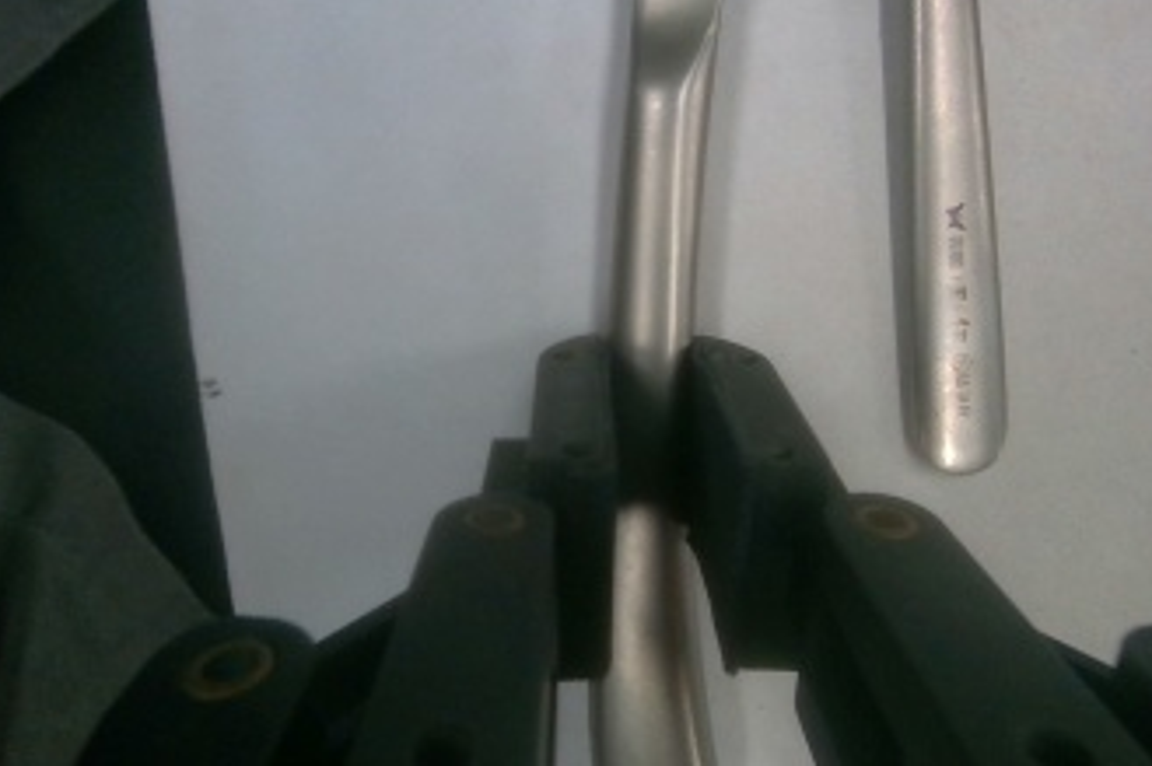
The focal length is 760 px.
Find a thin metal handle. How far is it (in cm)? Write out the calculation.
Pixel: (954, 250)
Edges: (915, 199), (992, 198)
Size in the image = √((992 - 915)² + (199 - 198)²) = 77 px
Actual size ≈ 1.1 cm
Depth = focal length · actual size / size in the image = 760 · 1.1 / 77 = 10.9 cm
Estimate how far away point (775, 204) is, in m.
0.11
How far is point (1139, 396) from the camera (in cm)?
11.1
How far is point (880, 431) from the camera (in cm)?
11.2
